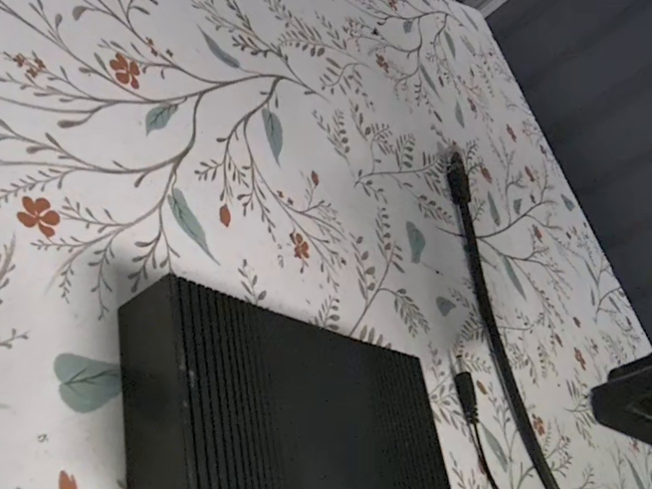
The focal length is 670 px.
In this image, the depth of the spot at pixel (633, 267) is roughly 77.9cm.
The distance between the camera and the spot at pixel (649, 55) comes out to 75.8cm.
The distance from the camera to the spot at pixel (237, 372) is 21.1cm.
